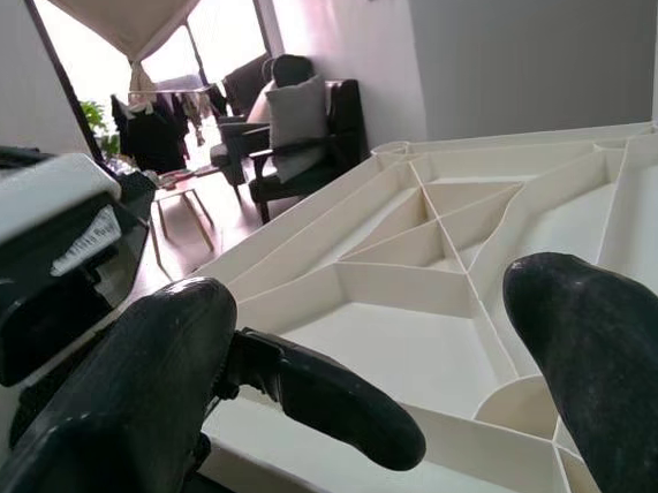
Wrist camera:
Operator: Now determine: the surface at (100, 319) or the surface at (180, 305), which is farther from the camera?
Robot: The surface at (100, 319)
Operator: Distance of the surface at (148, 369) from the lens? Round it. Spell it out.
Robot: Six centimetres
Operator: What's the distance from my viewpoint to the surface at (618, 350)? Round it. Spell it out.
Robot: Seven centimetres
